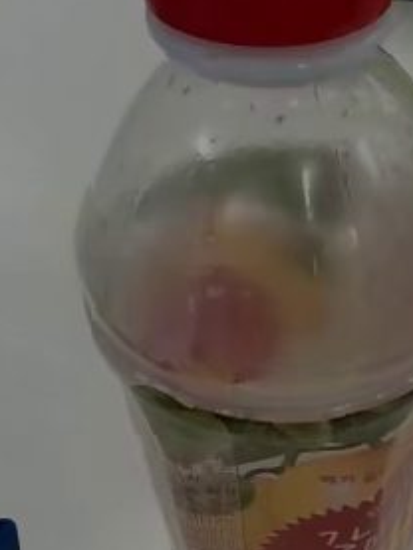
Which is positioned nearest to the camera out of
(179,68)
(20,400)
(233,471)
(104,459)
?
(179,68)

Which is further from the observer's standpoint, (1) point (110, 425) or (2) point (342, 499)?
(1) point (110, 425)

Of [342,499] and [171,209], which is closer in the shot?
[171,209]

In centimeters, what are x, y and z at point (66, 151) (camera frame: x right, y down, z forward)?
(-7.0, -6.2, 41.1)

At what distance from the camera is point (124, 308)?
0.117m

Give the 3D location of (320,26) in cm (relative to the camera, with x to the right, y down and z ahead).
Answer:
(1.3, -2.9, 9.1)

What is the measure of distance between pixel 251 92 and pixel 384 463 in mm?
66

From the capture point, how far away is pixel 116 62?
1.559 ft

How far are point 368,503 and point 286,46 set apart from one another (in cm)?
8.2

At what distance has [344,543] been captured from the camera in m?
0.142

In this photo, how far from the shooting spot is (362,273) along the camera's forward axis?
0.106 meters

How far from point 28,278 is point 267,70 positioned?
264mm

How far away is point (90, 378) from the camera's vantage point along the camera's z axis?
30.1 cm

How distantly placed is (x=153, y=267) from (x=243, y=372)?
19 mm

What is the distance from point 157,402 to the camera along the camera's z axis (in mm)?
121

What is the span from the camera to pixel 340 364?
10.9cm

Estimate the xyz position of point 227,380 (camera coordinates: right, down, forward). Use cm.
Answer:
(0.3, 1.5, 11.2)

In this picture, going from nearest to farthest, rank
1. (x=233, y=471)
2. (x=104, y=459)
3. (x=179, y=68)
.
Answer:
(x=179, y=68) < (x=233, y=471) < (x=104, y=459)

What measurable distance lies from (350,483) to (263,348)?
35mm

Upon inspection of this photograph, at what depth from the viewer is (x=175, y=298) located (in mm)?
111

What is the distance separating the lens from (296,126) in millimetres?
99

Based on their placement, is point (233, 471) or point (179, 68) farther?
point (233, 471)
